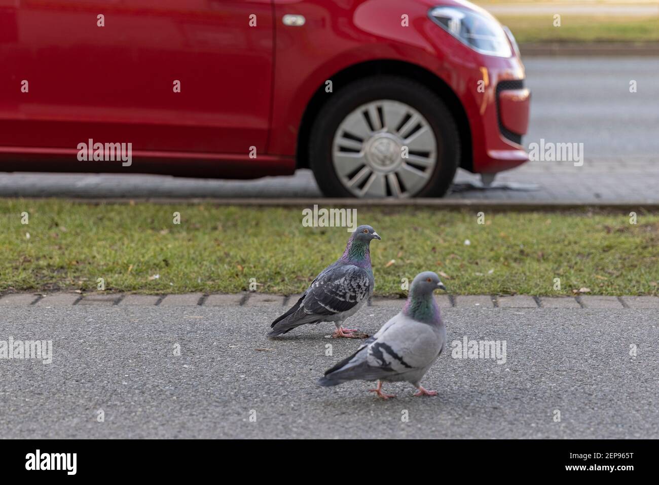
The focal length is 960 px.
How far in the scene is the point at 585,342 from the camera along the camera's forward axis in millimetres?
4598

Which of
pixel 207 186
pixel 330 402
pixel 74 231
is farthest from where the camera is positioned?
pixel 207 186

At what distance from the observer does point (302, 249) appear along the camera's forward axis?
6.20 m

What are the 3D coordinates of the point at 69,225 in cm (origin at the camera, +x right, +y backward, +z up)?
(-183, -672, 12)

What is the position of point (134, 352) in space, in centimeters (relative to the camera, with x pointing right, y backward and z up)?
(-91, -446, -51)

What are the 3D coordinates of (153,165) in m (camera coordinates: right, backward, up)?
(-1.35, -7.31, 0.59)

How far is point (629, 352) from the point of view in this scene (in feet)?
14.6

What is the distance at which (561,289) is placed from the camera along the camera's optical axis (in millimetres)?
5465

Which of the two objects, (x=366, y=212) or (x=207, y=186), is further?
(x=207, y=186)

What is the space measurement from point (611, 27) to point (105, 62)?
1835cm

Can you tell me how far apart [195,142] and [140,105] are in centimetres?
48

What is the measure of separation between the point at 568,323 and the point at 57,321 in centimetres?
262

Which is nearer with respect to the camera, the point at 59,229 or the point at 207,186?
the point at 59,229

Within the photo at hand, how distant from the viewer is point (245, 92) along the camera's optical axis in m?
7.15

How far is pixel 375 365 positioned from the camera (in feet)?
12.0

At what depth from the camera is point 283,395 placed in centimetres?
390

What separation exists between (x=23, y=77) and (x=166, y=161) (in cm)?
121

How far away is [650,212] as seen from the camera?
24.0 feet

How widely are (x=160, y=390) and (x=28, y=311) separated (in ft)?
4.73

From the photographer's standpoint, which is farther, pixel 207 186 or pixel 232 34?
pixel 207 186

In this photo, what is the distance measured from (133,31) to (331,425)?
4.33 m

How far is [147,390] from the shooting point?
13.0ft

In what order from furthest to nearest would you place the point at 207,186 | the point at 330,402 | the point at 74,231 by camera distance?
the point at 207,186
the point at 74,231
the point at 330,402
